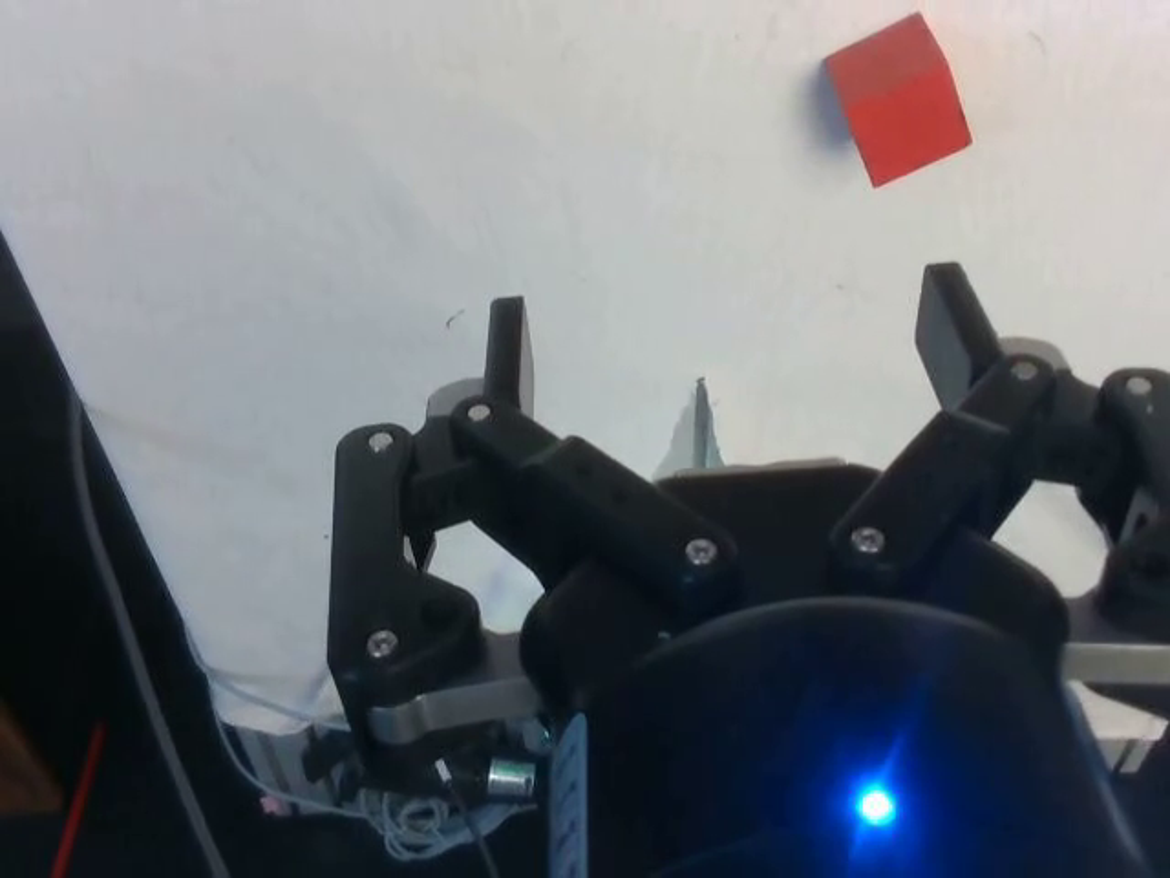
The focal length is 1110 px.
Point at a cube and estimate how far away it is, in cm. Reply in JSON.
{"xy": [898, 97], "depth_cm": 50.6}
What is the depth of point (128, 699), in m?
1.157
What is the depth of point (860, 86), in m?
0.514
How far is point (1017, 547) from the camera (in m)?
0.808
